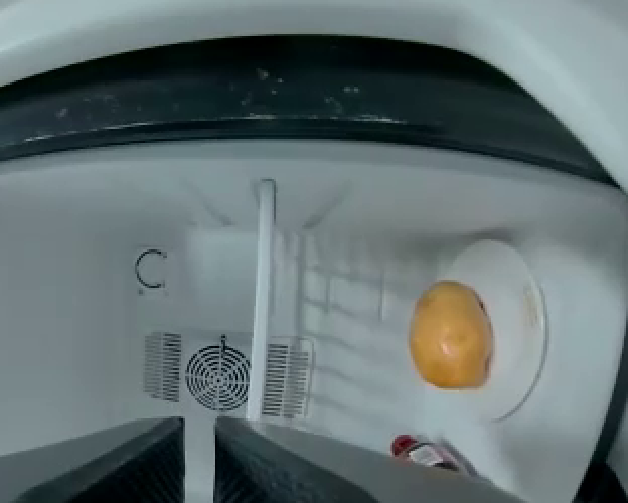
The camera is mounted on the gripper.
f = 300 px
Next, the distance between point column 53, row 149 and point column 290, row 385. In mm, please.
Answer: 324 millimeters.
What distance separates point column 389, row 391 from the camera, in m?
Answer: 0.345 meters.
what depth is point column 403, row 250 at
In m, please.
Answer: 0.348 meters.
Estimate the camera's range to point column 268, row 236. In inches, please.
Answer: 6.2 inches.
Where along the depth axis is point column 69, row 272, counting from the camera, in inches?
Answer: 8.5 inches.
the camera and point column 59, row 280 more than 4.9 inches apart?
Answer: Yes.
